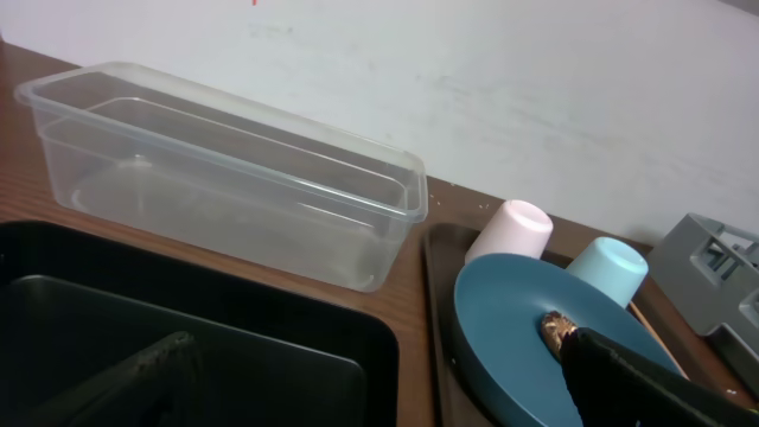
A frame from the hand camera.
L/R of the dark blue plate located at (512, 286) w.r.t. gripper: right
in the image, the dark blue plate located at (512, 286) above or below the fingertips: above
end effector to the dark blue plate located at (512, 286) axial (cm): 24
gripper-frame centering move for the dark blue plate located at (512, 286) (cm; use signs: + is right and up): [13, -16]
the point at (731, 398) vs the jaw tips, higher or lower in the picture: lower
